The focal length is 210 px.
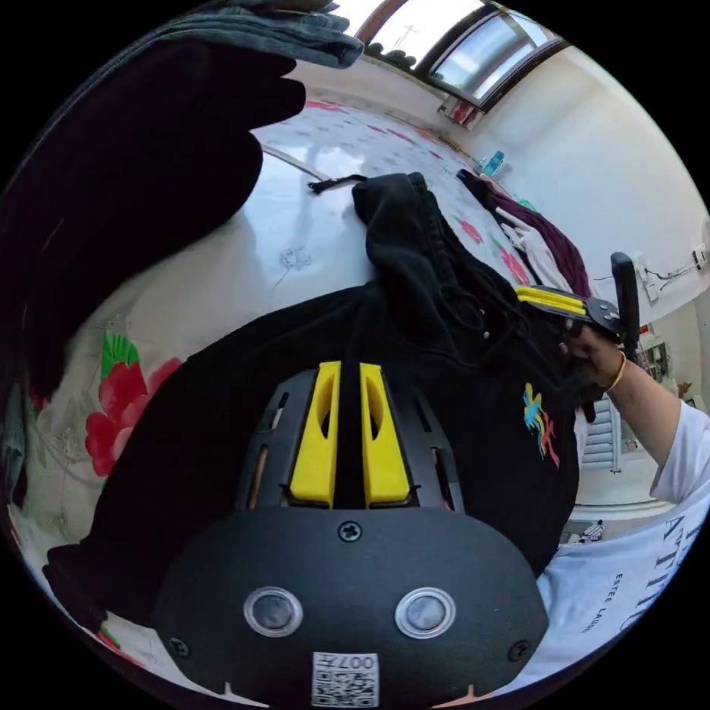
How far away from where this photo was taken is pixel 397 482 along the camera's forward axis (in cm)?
6.3

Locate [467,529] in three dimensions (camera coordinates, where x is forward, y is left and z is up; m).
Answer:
(0.043, -0.032, -0.048)

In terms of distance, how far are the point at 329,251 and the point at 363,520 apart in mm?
243

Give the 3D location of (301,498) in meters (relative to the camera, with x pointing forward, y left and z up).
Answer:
(0.059, 0.017, -0.046)

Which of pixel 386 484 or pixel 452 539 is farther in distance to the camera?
pixel 386 484

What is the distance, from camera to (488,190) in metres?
0.715

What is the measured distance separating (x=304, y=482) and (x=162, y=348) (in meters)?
0.163

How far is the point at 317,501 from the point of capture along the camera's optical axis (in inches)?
2.31

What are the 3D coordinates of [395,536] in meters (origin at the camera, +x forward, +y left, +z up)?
(0.042, -0.010, -0.046)

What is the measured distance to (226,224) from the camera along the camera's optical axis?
196 millimetres

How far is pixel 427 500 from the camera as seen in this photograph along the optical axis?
57 millimetres

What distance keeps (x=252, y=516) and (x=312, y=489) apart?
0.83 inches

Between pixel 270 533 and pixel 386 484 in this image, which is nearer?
pixel 270 533

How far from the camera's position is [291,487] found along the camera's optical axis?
6.0 cm

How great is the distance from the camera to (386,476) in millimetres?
65

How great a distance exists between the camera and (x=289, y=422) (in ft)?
0.272

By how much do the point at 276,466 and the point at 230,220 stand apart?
0.870 ft

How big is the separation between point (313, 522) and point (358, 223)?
0.311 metres

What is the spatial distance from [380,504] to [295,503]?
28 mm

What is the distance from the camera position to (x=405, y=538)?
42 mm
